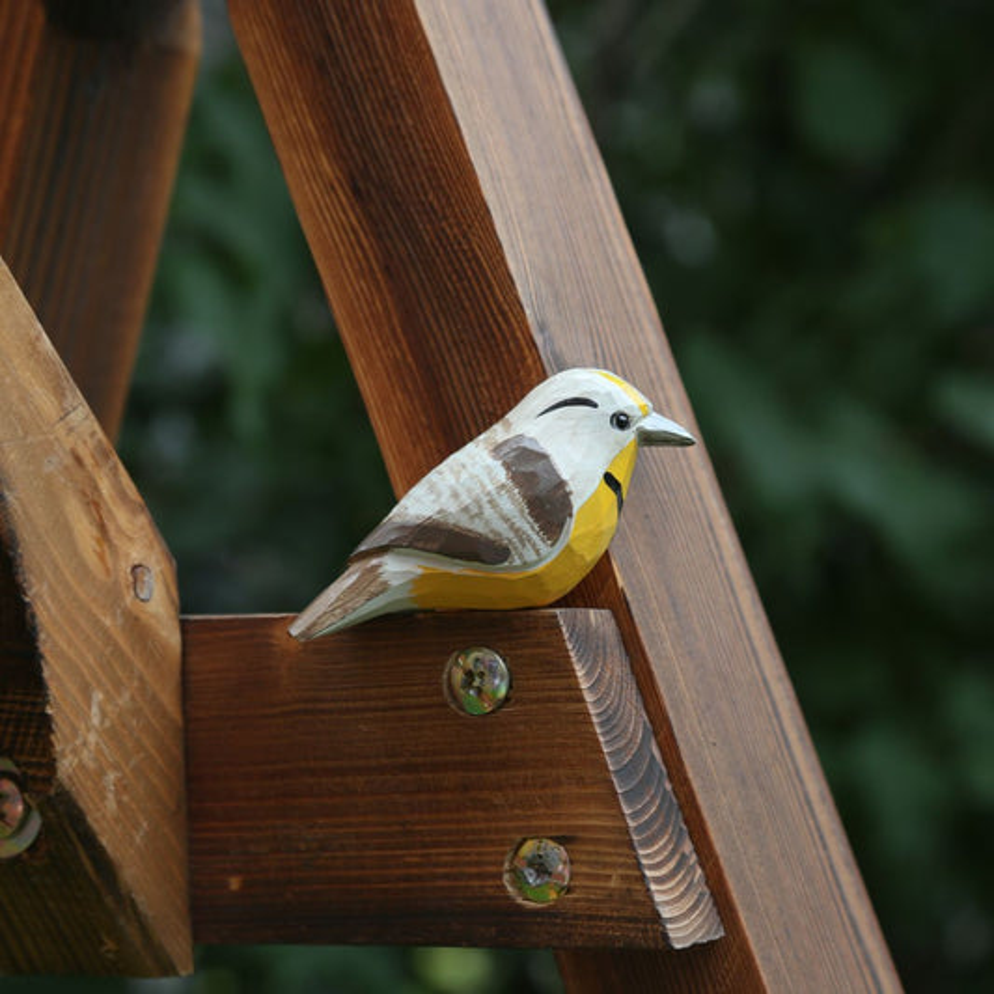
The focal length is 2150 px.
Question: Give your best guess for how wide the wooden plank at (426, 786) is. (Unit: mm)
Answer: 95 mm

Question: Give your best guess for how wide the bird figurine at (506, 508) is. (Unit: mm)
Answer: 49 mm

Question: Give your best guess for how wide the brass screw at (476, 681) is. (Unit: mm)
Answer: 19 mm

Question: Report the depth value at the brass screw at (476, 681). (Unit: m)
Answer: 0.606 m

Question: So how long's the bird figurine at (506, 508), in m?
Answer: 0.117 m

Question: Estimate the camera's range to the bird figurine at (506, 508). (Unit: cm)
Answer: 59.3 cm

